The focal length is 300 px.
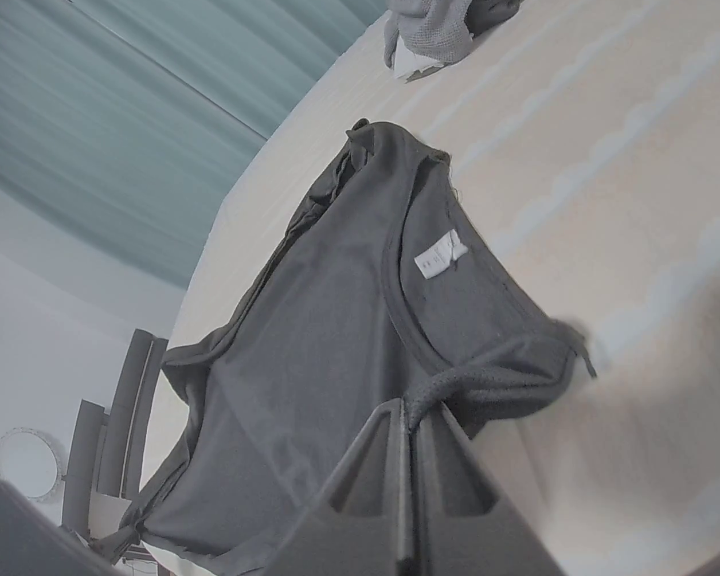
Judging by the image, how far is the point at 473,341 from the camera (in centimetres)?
14.1

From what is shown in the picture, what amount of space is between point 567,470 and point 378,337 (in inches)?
4.86

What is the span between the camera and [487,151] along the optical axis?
179mm

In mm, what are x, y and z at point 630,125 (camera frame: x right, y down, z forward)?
(141, -83, 101)

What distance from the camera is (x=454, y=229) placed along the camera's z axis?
0.177m

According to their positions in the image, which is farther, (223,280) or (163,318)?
(163,318)

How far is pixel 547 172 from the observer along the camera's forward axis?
137mm

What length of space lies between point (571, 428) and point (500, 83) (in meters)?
0.247

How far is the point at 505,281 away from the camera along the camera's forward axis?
13.9 cm

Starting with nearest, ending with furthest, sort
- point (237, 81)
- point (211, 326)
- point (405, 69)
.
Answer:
point (405, 69)
point (211, 326)
point (237, 81)

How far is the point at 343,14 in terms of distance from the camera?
1.015m

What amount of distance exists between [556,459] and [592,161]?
0.143 metres

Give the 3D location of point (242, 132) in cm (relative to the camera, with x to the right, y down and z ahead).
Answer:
(-66.6, -82.3, 145.1)

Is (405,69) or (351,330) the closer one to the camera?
(351,330)

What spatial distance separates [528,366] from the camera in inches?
4.03

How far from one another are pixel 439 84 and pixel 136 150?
194.0cm

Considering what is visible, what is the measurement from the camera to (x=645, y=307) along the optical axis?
8.3 cm

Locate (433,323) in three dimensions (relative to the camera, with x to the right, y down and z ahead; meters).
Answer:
(0.041, 0.020, 0.164)

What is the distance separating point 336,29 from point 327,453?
1571mm

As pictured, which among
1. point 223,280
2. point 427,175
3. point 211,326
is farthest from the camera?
point 223,280

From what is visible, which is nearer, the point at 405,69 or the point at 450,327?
the point at 450,327

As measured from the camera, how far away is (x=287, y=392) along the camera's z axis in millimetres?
247

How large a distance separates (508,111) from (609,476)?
22.4 centimetres
